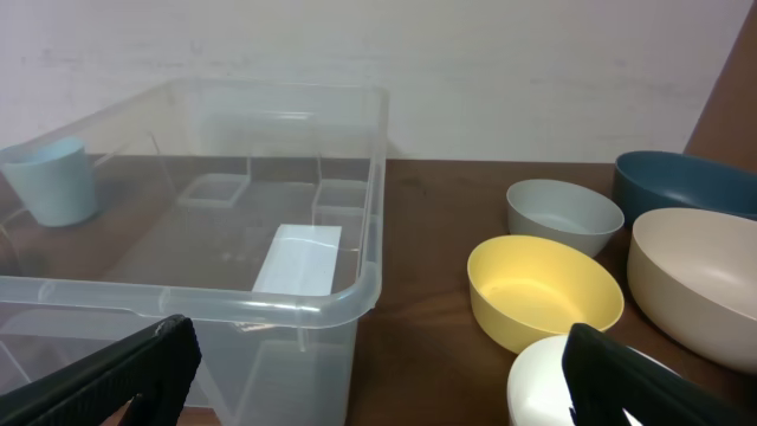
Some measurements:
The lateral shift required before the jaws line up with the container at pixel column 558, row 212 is 23 centimeters to the right.
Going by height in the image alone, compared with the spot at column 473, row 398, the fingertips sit higher.
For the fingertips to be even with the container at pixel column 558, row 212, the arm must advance 36 centimeters.
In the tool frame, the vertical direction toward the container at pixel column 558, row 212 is down.
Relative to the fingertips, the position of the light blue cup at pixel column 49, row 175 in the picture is higher.
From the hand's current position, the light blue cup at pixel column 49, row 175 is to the left.
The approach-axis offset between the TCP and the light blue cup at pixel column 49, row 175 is 20 centimeters.
